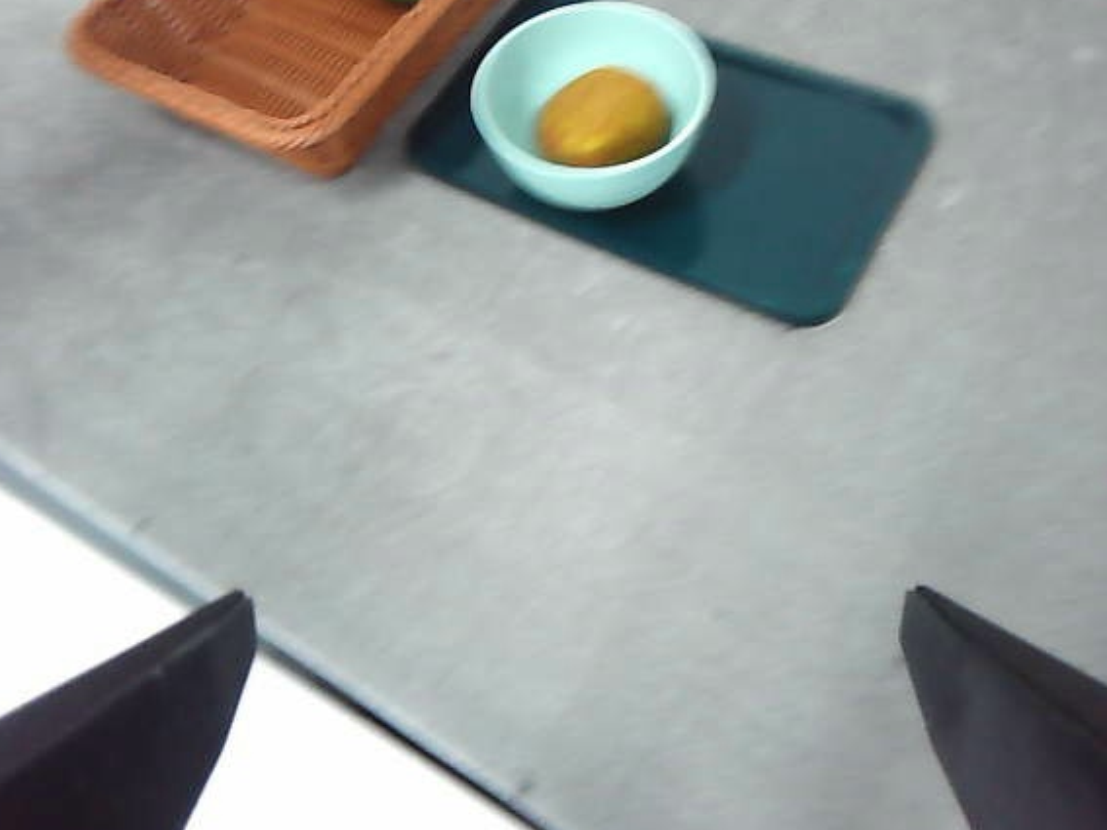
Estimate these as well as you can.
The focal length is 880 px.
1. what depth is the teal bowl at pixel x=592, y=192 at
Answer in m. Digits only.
0.446
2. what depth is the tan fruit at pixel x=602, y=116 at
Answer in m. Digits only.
0.453
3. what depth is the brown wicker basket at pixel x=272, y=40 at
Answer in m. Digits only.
0.555
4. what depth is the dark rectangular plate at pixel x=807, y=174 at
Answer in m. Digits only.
0.478
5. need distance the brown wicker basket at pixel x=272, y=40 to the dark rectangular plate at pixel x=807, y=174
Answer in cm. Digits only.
34.1
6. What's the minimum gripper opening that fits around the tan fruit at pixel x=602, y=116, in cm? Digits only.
6.9
